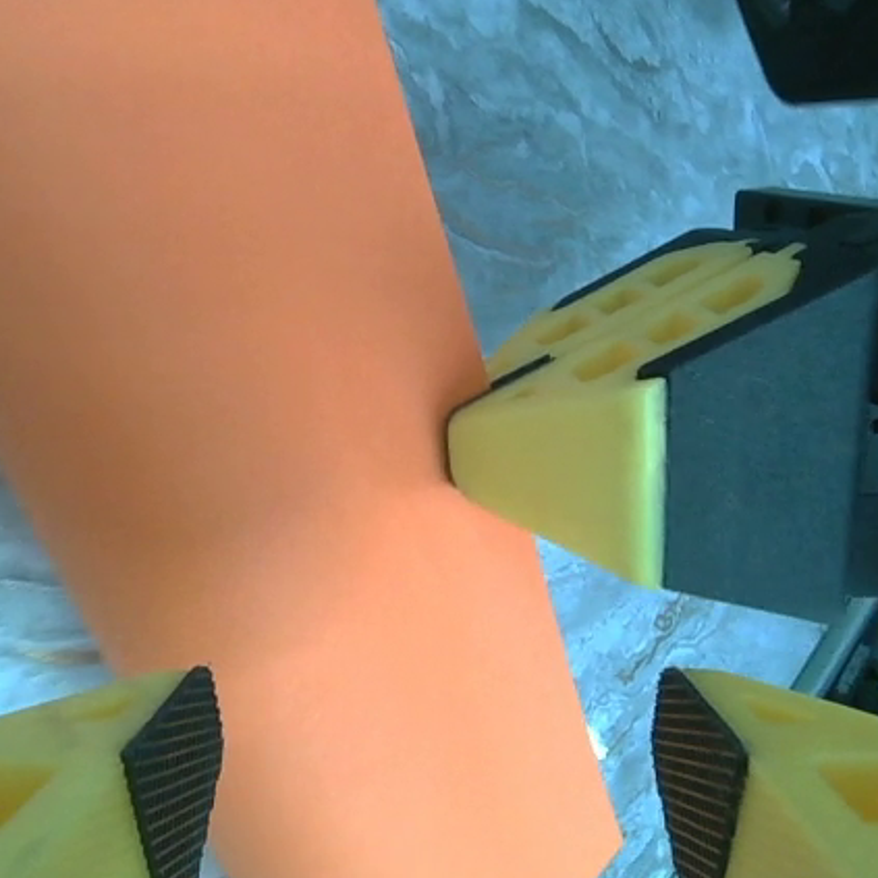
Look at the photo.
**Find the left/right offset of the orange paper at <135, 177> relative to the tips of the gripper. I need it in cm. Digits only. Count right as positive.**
-4.0

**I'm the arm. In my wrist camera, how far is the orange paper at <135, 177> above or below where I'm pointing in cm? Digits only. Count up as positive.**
5.3

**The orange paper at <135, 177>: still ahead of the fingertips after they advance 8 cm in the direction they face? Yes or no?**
no

